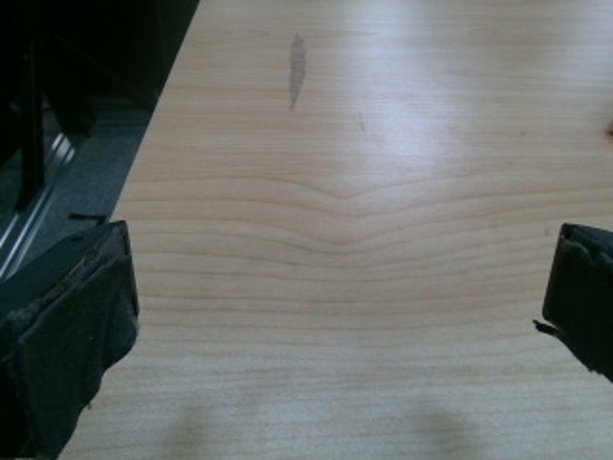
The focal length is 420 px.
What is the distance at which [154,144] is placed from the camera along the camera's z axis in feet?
0.63

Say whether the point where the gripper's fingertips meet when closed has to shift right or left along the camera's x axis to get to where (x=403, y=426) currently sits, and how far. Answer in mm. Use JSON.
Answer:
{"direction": "right", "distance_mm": 19}

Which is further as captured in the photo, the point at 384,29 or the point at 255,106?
the point at 384,29

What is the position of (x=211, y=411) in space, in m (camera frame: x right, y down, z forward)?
(-0.026, 0.050, 0.113)

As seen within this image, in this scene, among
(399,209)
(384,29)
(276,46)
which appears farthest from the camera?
(384,29)

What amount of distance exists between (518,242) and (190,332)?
12.2 centimetres

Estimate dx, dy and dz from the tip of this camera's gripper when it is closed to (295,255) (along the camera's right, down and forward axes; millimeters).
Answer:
(-11, 2, 37)

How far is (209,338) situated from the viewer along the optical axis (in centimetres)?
12.8

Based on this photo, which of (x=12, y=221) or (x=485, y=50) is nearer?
(x=485, y=50)

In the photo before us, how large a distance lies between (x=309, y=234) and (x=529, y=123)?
0.444 ft

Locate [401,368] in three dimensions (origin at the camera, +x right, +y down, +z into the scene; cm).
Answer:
(2.8, 4.1, 12.3)

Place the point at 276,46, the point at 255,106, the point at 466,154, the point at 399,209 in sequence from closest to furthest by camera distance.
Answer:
the point at 399,209
the point at 466,154
the point at 255,106
the point at 276,46

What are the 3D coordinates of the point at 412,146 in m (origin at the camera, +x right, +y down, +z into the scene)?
(0.050, -0.039, 0.196)

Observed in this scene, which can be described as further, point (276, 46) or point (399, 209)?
point (276, 46)

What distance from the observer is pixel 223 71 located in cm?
23.9

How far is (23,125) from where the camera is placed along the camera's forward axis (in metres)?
1.05

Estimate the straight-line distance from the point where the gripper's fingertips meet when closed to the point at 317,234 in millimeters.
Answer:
44

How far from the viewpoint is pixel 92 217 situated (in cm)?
105.2

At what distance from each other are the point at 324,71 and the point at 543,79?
126 millimetres

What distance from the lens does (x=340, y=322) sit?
133 mm

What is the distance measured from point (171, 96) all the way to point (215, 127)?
39 millimetres

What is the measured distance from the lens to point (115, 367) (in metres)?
0.12

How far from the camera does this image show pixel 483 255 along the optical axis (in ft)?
0.50

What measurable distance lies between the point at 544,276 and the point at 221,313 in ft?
0.37

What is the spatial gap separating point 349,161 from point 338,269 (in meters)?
0.06

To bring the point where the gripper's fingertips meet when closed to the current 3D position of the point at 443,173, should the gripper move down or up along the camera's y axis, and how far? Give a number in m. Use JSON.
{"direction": "up", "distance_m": 0.032}

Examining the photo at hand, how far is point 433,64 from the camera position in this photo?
25.1cm
